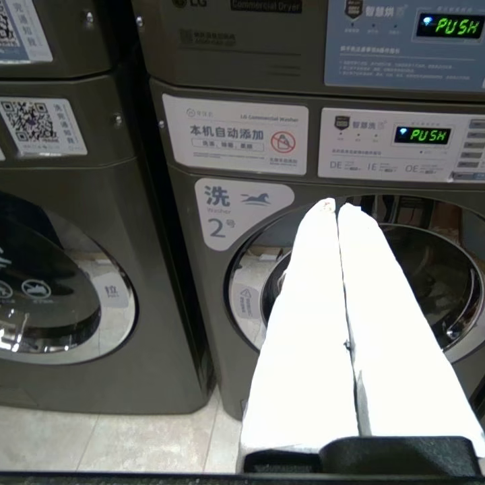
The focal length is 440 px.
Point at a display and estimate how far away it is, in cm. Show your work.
Location: (438, 24)
Opposite edges: (418, 24), (483, 27)
Apparent size = √((483 - 418)² + (27 - 24)²) = 65 px
True size ≈ 7.1 cm
Distance from the camera = focal length · true size / apparent size = 440 · 7.1 / 65 = 48.1 cm
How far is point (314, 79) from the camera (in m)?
0.522
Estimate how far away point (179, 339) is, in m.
1.011
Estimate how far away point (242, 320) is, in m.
0.886
